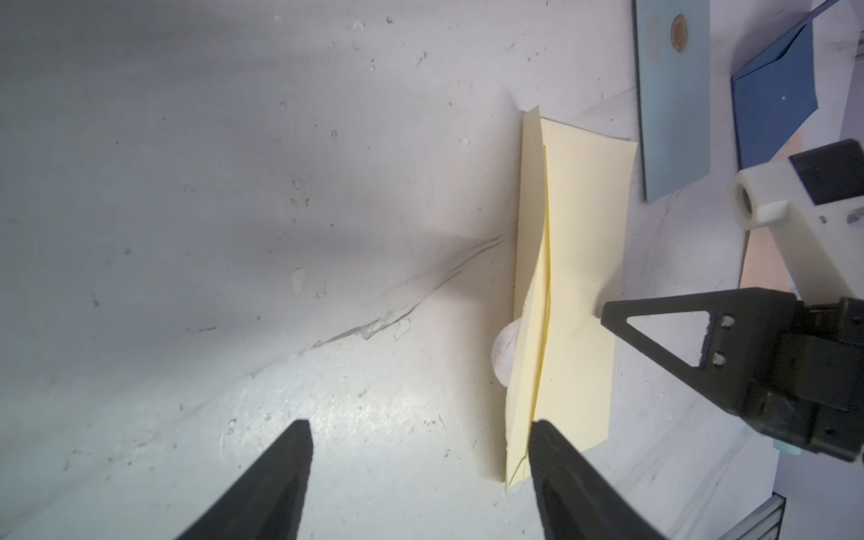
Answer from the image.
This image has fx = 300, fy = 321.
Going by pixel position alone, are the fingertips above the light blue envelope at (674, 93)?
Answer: No.
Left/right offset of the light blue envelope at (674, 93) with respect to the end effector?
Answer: Right 20.2 centimetres.
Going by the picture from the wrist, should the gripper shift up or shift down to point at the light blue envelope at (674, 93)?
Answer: Up.
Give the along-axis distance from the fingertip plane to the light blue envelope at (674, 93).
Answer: 21.5 centimetres.
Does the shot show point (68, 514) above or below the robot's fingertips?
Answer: Below.
